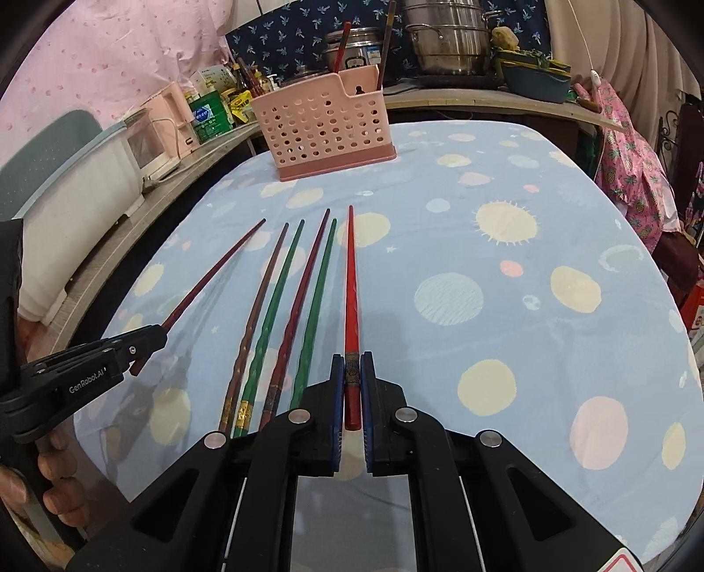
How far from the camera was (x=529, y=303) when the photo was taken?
161mm

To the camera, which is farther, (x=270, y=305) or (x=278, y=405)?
(x=270, y=305)

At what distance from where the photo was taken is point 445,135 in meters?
0.393

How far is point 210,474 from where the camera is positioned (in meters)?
0.047

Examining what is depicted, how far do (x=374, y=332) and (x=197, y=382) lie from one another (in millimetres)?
147

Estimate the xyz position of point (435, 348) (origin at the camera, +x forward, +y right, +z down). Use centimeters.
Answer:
(16.2, 5.1, 3.3)

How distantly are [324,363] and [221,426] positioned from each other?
0.283 feet

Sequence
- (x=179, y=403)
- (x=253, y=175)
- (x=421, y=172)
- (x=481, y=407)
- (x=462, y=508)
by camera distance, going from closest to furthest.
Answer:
(x=462, y=508), (x=481, y=407), (x=179, y=403), (x=421, y=172), (x=253, y=175)

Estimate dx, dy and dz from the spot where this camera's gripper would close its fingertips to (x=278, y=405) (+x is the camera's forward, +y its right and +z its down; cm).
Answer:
(3.1, -4.9, 3.4)

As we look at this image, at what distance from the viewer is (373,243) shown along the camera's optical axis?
24.0 centimetres

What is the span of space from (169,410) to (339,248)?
0.209 metres

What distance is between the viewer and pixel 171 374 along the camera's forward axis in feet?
0.645

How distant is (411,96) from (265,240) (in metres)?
0.599

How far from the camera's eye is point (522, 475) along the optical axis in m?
0.045

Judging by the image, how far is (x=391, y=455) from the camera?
0.200 feet

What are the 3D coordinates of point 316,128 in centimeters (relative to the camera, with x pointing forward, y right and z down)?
(32.7, -5.2, -23.3)

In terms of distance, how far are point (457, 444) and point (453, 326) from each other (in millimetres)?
112

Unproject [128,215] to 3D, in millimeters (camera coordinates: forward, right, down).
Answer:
(387, -449, -160)

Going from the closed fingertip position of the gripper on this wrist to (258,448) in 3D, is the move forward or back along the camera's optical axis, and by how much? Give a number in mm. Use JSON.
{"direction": "back", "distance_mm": 72}

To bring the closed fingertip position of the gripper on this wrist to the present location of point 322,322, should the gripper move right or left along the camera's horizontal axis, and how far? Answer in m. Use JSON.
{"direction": "left", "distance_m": 0.024}

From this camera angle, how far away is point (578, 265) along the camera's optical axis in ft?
0.549

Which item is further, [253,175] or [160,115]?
[160,115]

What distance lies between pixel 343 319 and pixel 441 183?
20.2cm

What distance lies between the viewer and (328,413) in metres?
0.077

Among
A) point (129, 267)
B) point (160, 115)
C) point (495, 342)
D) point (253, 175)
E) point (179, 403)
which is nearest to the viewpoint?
point (495, 342)

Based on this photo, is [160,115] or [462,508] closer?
[462,508]

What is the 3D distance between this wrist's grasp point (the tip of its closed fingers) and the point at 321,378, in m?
0.046
